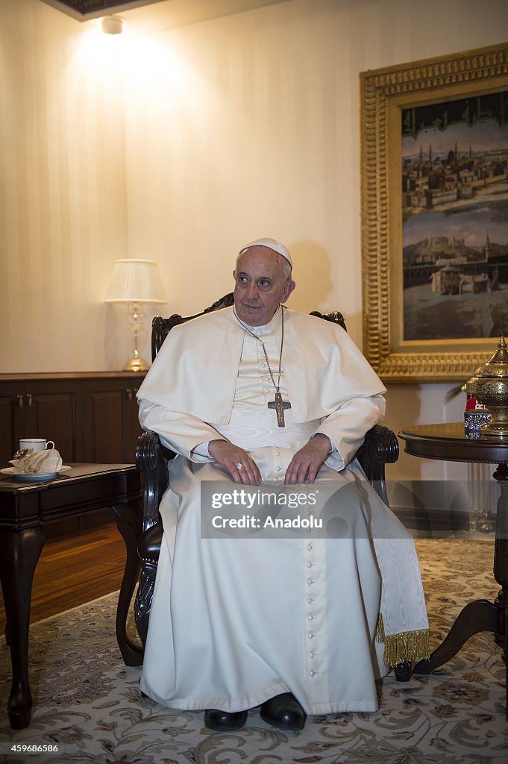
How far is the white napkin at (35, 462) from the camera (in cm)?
266.0
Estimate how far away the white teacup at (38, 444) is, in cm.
280.1
